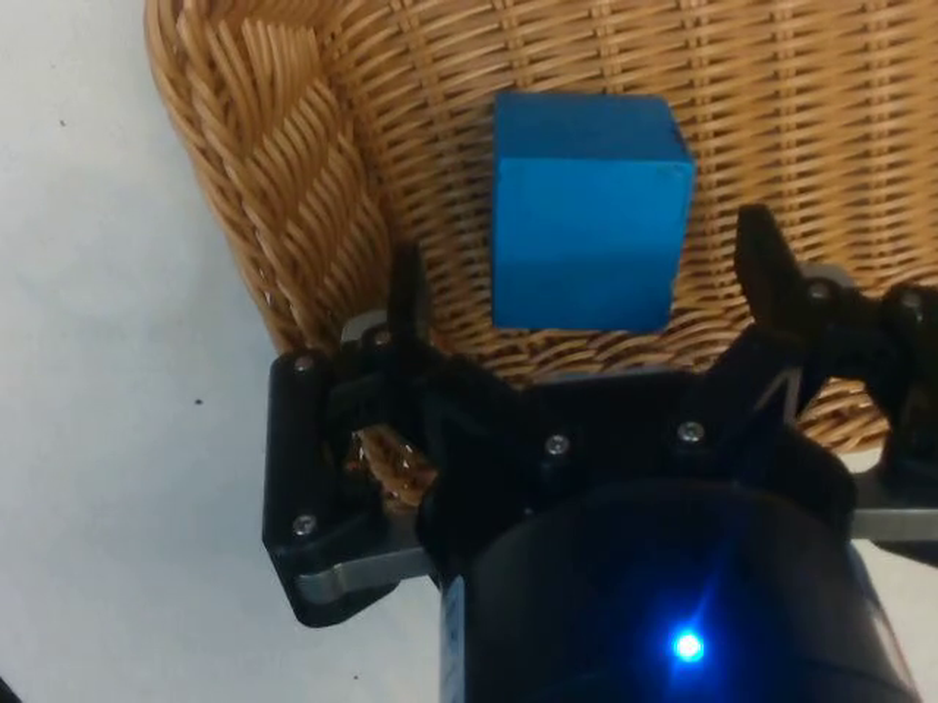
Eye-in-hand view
width across the cube at (588, 213) - 5.0cm.
the cube at (588, 213) camera depth - 22.8cm.
the weave at (293, 132) camera depth - 24.7cm.
spatial distance the weave at (293, 132) to the cube at (588, 213) - 8.5cm.
